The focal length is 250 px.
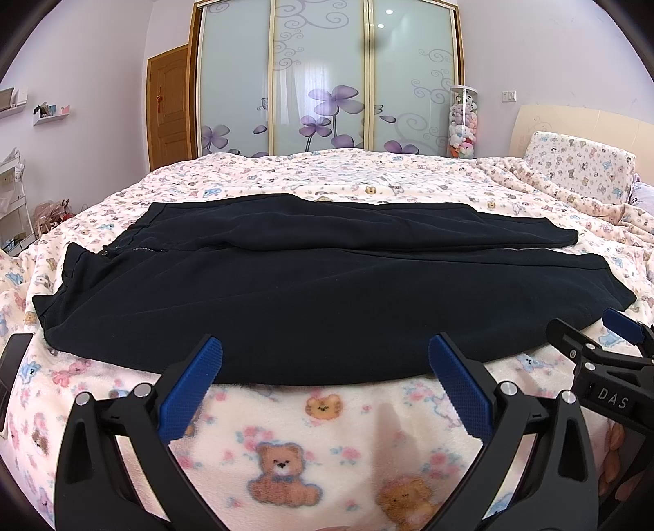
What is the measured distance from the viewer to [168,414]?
5.6 centimetres

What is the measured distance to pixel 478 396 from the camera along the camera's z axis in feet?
0.21

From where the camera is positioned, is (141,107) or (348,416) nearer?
(348,416)

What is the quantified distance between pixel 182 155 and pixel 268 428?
3030 millimetres

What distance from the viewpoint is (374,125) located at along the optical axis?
1.95 m

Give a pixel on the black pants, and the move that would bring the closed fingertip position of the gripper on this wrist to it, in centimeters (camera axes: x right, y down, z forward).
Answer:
(310, 294), offset (-1.3, -1.1, 8.0)

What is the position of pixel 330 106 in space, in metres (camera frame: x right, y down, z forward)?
(0.030, -1.400, 1.869)

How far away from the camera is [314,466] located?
0.313 ft

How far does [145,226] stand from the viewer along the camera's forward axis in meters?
0.37

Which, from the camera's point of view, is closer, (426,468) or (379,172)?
(426,468)

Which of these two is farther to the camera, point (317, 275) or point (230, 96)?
point (230, 96)

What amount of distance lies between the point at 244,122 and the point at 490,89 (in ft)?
7.13

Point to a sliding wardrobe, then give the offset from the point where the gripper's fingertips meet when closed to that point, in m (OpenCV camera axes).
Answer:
(327, 78), offset (0.006, -1.678, 1.603)

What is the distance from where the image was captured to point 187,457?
0.09 meters

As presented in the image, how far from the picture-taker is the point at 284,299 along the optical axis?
201mm

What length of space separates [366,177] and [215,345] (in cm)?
76.2

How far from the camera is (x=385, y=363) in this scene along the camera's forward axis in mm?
151

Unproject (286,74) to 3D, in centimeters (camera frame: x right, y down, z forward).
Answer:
(-35.3, -169.2, 170.3)

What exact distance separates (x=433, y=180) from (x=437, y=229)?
497mm

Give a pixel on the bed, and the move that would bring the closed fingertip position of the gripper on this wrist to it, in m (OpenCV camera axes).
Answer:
(327, 425), offset (0.001, 0.052, -0.013)
